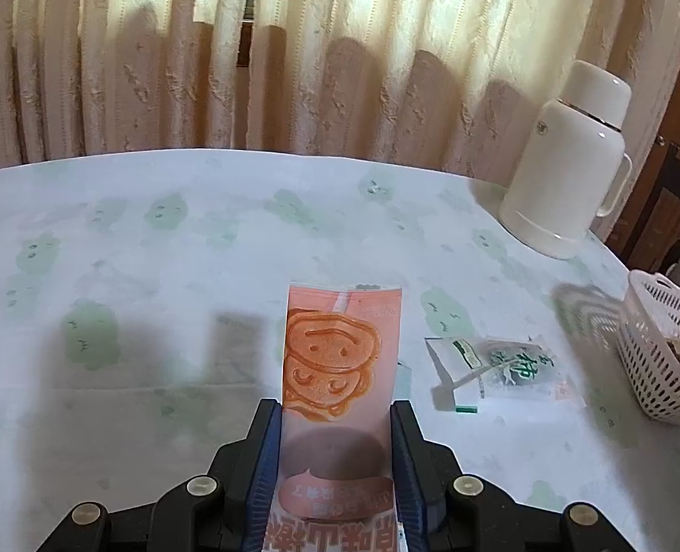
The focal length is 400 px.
Question: Which one is closer to the lens, the spot at pixel (46,429) or the spot at pixel (514,6), in this image?
Answer: spot at pixel (46,429)

Question: I need the actual distance from the spot at pixel (492,24) to the spot at pixel (139,180), not the on-screen one. [centimetres] A rough figure will do.
Answer: 83

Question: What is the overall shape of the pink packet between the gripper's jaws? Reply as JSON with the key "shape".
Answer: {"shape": "rectangular"}

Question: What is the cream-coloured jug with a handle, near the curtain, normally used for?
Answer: Keeping drinks or water hot

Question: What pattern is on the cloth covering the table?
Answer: It has pale green, cloud-like blotches, some with little faces, on a light background.

Question: Estimate depth: the spot located at (82,388). [centimetres] A rough figure will do.
Answer: 19

Question: How much distance lies between the pink snack packet located at (335,426) and the spot located at (82,388), point to point in centimetres? A rough figure will do.
Answer: 18

